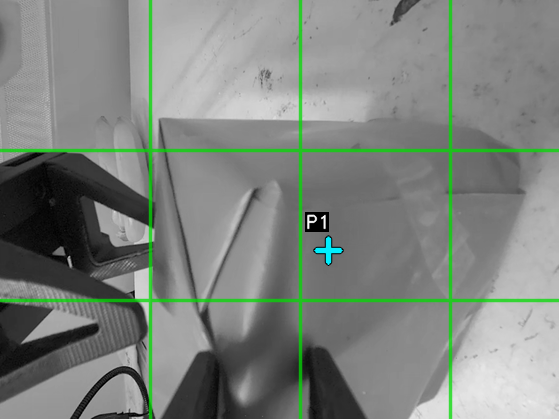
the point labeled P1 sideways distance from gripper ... Right 0.7 inches.
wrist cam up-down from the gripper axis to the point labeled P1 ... Up 1.5 inches.
